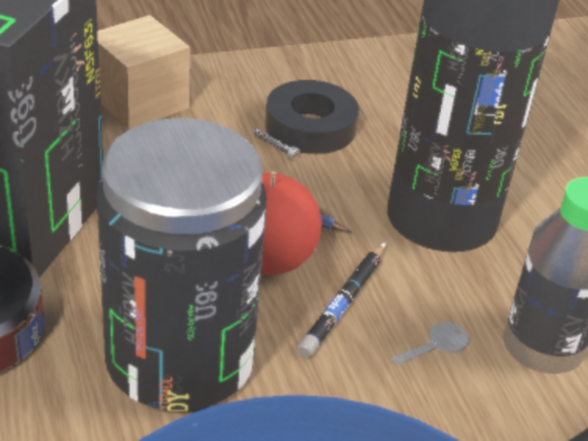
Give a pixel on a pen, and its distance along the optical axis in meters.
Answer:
(340, 304), 0.664 meters

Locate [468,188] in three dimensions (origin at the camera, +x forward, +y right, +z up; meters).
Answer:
(0.691, 0.108, 0.020)

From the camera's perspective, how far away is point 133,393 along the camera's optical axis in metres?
0.59

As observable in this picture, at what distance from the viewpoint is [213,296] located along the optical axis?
546mm

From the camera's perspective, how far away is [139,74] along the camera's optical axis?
0.78m

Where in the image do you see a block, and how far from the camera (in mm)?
(143, 71), 777 mm

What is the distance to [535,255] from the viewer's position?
612 millimetres

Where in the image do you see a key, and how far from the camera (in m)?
[440,341], 0.656 m

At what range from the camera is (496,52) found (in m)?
0.63

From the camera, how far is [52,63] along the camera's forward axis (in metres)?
0.61

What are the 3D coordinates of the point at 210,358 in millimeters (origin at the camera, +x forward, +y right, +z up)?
(575, -44, -72)

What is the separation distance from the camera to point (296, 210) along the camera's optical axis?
65.9 centimetres

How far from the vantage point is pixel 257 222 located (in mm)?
541
